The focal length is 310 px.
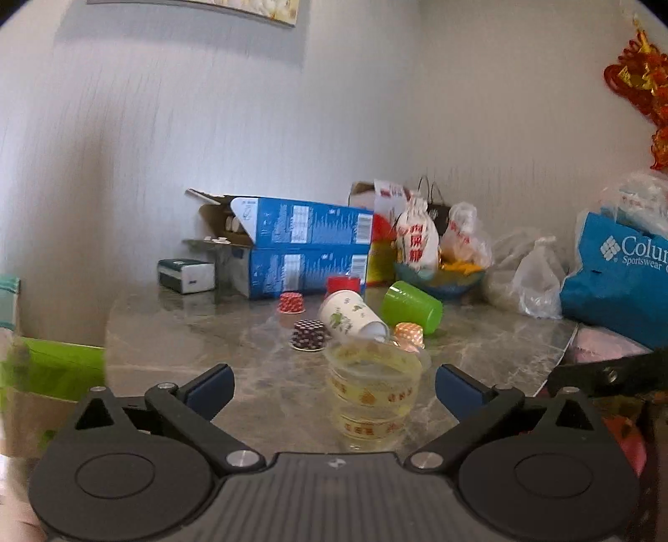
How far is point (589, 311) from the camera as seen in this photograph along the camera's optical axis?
540mm

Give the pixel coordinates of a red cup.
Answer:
[342,284]

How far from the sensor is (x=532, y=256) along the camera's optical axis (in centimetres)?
69.2

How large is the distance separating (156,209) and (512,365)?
820 mm

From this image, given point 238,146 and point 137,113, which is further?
point 238,146

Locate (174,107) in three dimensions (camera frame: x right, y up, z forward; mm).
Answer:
(-417, 494, 630)

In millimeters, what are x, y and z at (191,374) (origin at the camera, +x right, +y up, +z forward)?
(-153, -84, 303)

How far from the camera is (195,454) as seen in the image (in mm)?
57

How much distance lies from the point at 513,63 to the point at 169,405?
1.415 m

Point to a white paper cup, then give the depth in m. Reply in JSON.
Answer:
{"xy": [355, 319], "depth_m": 0.374}

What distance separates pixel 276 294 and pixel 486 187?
2.953 feet

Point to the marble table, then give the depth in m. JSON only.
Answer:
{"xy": [259, 367], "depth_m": 0.337}

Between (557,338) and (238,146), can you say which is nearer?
(557,338)

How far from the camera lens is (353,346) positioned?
9.76 inches

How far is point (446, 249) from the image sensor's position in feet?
2.574

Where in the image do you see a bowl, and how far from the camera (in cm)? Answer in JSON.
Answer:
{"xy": [440, 277], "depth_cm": 69.2}

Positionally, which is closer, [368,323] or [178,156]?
[368,323]

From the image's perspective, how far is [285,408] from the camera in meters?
0.265

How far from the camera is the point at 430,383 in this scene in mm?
323

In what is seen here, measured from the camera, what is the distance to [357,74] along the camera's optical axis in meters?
0.951

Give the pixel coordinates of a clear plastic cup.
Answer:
[373, 387]

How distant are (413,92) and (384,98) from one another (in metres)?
0.216

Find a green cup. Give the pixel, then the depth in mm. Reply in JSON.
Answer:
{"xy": [411, 306], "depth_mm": 472}
